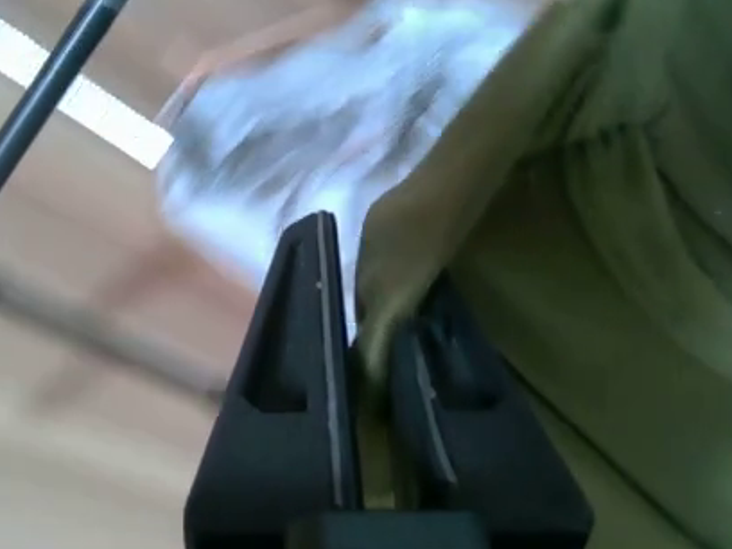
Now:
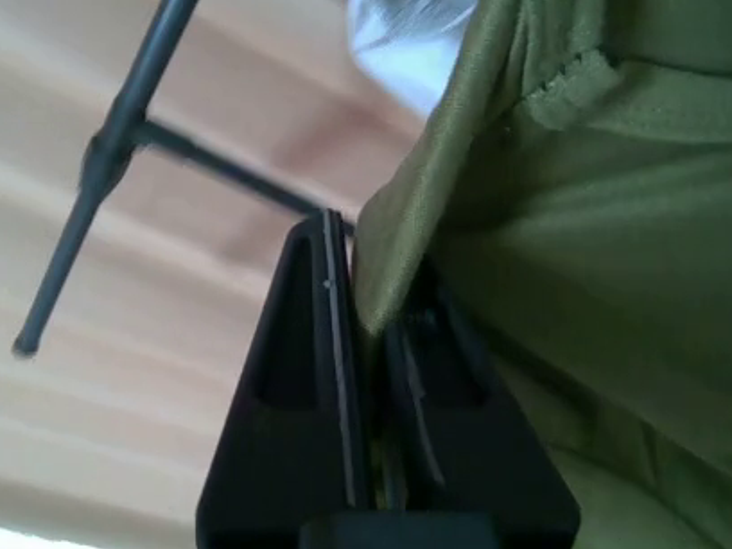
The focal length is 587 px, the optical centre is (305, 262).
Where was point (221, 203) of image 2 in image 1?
[25, 354]
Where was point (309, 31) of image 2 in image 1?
[121, 190]
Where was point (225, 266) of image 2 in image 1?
[26, 422]
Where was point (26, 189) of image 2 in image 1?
out of view
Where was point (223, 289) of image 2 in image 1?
[22, 448]
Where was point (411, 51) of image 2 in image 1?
[214, 211]
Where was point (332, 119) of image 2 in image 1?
[144, 269]
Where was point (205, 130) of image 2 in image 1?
[11, 279]
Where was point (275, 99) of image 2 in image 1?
[86, 250]
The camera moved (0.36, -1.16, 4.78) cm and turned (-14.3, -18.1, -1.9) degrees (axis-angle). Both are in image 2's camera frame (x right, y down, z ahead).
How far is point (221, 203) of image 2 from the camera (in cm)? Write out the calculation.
In image 1: (25, 354)
Lens distortion: small
Corrected for the turn = (25, 354) rotated by (14.3, 18.1, 1.9) degrees = (230, 198)
Disparity in x = 230 - 221 = 9 px, too small to triangulate
Depth: about 80.0 cm
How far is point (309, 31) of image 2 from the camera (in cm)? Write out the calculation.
In image 1: (121, 190)
Lens distortion: small
Corrected for the turn = (121, 190) rotated by (14.3, 18.1, 1.9) degrees = (313, 36)
Disparity in y = 36 - 31 = 5 px, too small to triangulate
Depth: about 66.0 cm
